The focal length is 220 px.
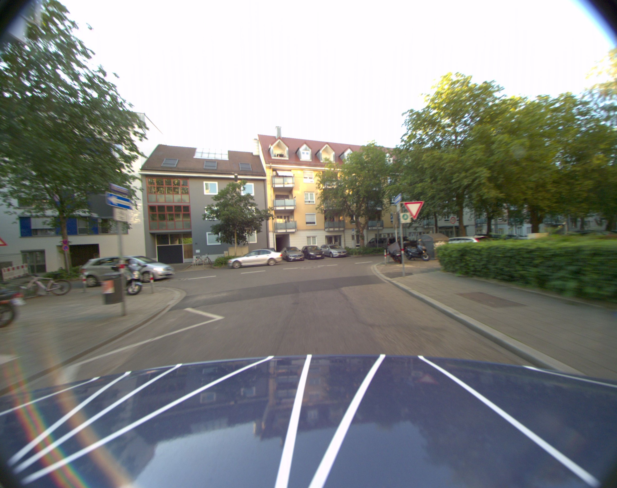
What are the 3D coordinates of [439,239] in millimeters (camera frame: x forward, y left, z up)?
(14386, -8615, 442)

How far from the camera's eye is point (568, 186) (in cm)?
1765

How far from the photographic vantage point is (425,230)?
35.5m

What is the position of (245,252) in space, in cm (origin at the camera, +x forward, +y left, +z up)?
(2297, 685, -64)

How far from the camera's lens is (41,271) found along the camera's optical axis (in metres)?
20.4

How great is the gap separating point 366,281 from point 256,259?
1053cm

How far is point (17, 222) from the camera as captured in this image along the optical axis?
1975 cm

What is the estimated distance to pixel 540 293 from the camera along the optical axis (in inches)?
205

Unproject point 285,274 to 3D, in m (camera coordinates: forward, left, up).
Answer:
(12.45, 1.39, -1.60)

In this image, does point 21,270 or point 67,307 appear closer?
point 67,307

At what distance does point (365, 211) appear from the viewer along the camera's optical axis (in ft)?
91.3

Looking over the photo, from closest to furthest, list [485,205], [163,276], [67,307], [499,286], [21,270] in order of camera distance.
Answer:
1. [499,286]
2. [67,307]
3. [163,276]
4. [485,205]
5. [21,270]

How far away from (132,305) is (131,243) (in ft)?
64.9

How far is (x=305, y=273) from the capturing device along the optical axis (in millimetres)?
11970

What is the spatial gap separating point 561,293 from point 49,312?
13.8m

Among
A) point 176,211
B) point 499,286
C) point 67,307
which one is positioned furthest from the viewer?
point 176,211

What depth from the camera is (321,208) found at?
85.6 ft

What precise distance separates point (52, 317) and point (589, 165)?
31.3 meters

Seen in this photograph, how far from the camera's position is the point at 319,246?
29286 millimetres

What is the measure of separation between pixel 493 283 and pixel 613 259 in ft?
10.0

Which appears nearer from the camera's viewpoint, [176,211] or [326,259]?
[326,259]

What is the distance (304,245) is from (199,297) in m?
20.9

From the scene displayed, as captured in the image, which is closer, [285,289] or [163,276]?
[285,289]
